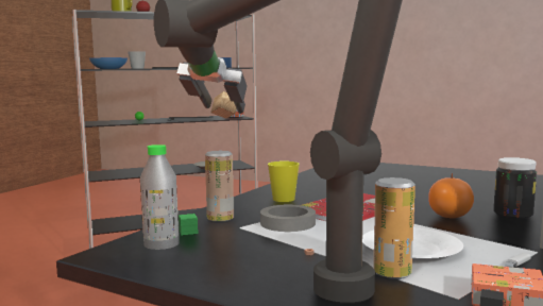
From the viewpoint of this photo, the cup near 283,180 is 115.0 centimeters away.
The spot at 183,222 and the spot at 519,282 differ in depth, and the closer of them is the spot at 519,282.
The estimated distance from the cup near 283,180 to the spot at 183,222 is 29.7 centimeters.
